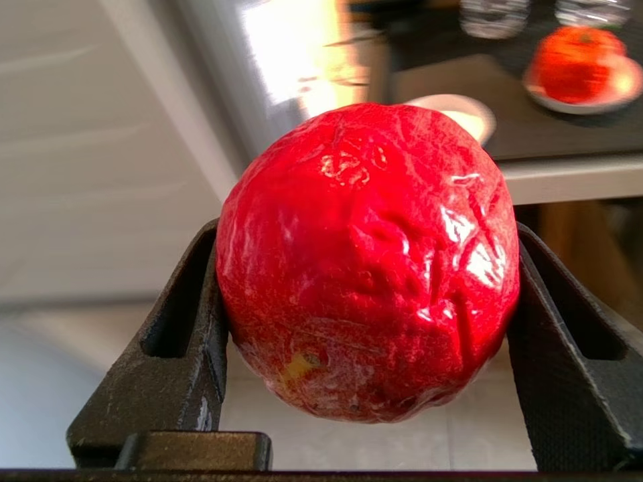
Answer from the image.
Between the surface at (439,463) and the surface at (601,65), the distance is 89.4 cm.
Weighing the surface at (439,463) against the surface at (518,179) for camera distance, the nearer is the surface at (518,179).
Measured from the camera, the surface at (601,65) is 40.3 cm away.
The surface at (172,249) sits 40.0 cm from the camera.
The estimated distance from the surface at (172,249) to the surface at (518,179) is 33.1 cm.
